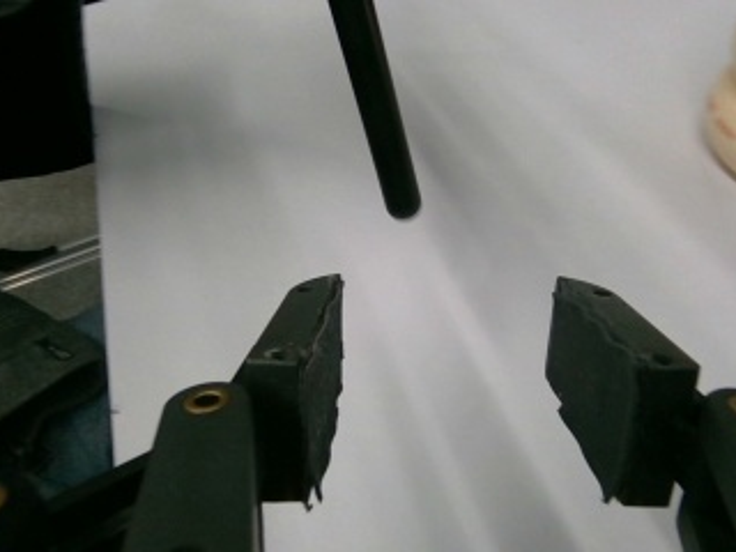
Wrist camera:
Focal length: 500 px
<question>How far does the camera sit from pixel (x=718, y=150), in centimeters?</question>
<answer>About 21.0 cm</answer>
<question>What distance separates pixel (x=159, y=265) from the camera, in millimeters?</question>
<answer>About 242 mm</answer>
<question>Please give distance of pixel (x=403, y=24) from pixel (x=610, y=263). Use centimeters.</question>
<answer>About 23.5 cm</answer>
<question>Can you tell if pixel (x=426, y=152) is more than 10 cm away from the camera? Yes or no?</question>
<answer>Yes</answer>
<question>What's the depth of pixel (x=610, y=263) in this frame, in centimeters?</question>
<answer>About 19.7 cm</answer>
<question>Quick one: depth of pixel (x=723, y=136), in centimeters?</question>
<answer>About 20.4 cm</answer>
